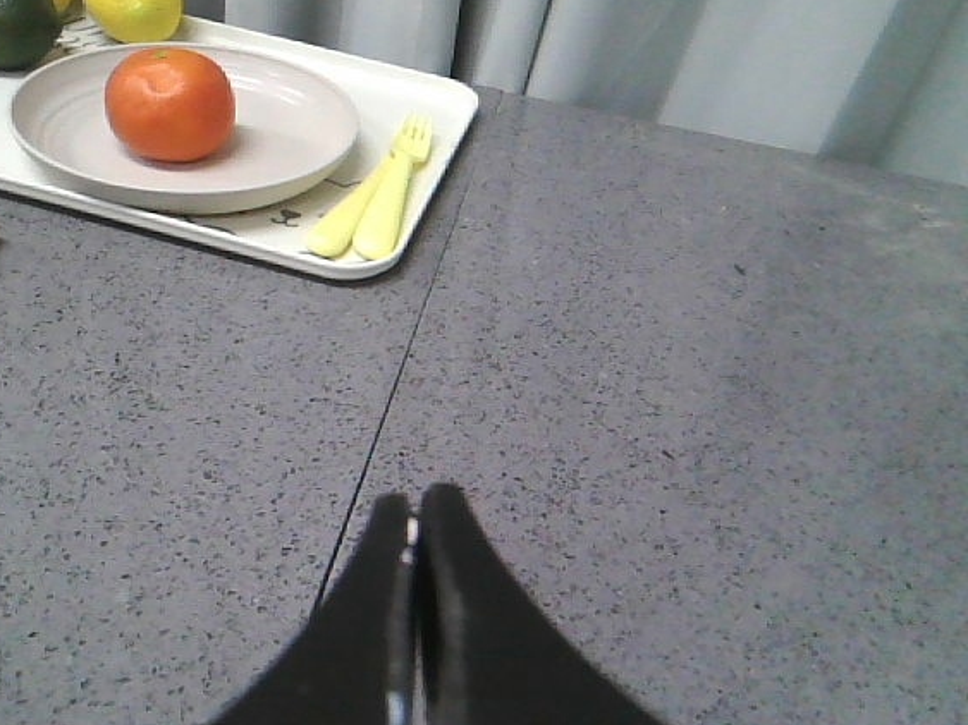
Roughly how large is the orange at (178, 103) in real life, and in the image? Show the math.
True size ~ 6.9 cm
Edge pixels: (105, 103), (234, 103)
Size in the image = 234 - 105 = 129 px
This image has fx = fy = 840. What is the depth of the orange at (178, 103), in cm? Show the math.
Distance = focal length * true size / size in the image = 840 * 6.9 / 129 = 44.9 cm
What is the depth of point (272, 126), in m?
0.545
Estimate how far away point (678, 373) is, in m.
0.402
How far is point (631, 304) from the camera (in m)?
0.444
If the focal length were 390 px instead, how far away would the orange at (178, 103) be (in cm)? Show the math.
Distance = focal length * true size / size in the image = 390 * 6.9 / 129 = 20.9 cm
